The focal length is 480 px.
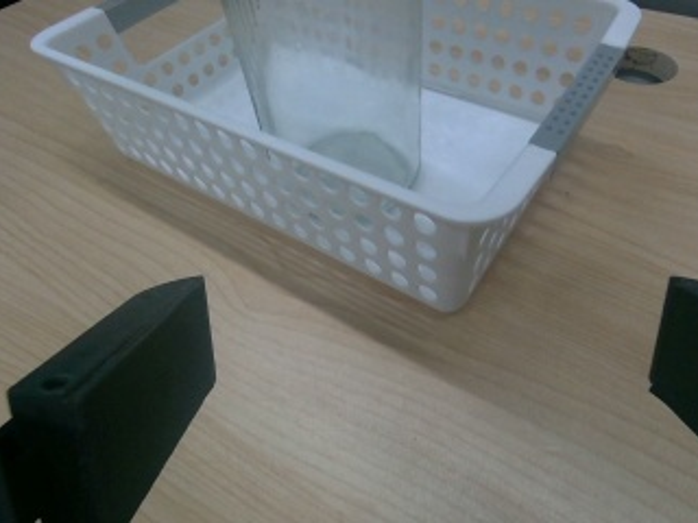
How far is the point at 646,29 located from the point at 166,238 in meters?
0.365

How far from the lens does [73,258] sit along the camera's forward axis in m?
0.263

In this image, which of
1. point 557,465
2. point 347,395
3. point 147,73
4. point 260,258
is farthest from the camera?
point 147,73

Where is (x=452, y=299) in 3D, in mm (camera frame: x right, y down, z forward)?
(43, 16, 195)

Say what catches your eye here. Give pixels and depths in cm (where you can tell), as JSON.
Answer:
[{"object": "clear glass jar", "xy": [337, 92]}, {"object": "white perforated plastic basket", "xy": [387, 234], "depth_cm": 18.2}, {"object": "small dark round fitting", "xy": [646, 62], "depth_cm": 30.8}]

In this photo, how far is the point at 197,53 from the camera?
0.326 meters

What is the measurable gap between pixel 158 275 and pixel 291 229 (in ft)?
0.236

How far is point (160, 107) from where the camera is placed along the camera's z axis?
217 millimetres

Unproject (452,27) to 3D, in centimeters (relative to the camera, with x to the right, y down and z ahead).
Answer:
(6.2, -14.1, 27.9)

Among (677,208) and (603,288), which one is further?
(677,208)

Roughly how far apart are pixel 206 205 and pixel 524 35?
0.202m

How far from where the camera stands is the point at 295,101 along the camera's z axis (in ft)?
0.634

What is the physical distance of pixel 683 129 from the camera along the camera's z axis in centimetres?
26.2

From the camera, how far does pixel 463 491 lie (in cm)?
16.5

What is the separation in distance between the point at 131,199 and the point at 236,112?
0.091m

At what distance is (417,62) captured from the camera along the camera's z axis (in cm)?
20.4

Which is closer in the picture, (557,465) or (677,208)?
(557,465)

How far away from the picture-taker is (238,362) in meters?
0.210
